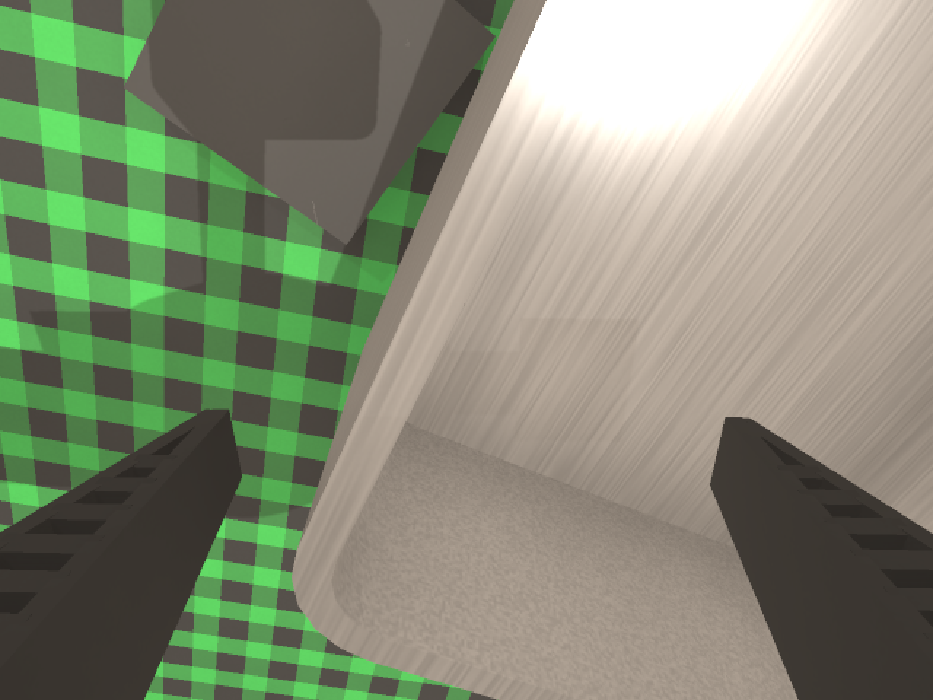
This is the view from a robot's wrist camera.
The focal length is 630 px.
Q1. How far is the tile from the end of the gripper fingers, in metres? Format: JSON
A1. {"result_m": 0.084}

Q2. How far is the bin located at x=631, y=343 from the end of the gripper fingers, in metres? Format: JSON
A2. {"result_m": 0.067}

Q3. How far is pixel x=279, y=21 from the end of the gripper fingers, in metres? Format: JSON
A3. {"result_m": 0.096}

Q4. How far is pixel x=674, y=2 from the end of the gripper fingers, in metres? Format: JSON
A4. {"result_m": 0.101}

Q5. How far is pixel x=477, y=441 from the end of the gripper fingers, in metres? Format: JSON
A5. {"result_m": 0.062}

